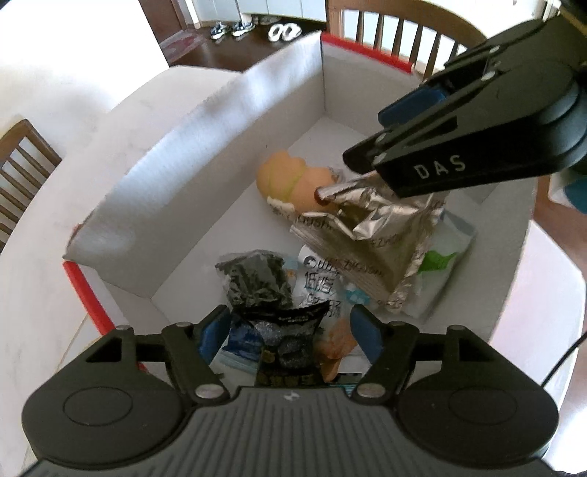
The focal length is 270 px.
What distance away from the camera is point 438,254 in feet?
0.574

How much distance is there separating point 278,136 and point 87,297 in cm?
21.7

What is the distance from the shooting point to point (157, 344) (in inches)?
3.35

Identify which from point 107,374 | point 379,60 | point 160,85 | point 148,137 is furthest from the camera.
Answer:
point 160,85

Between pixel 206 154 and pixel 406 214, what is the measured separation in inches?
5.95

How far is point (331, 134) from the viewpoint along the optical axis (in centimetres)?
28.3

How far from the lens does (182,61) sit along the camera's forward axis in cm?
181.5

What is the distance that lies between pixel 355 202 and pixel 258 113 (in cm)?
12.1

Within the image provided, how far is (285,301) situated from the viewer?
0.178 meters

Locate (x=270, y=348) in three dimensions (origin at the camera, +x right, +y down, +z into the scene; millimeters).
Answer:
(-12, 62, 156)

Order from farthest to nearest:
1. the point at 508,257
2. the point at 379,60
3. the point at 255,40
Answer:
the point at 255,40
the point at 379,60
the point at 508,257

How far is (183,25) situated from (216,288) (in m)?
3.192

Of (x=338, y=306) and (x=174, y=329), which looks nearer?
(x=174, y=329)

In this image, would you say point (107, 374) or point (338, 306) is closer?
point (107, 374)

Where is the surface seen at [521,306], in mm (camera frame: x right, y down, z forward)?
(223, 60, 191)

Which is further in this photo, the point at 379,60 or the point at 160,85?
the point at 160,85

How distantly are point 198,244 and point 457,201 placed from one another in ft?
0.840

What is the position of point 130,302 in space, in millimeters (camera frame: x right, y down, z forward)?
(-121, 44, 181)

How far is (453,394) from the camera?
0.052m

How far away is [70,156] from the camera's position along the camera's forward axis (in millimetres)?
347

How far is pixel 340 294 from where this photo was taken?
19.4cm

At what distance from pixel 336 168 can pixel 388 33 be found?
170.3cm

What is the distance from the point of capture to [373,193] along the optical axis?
0.522ft
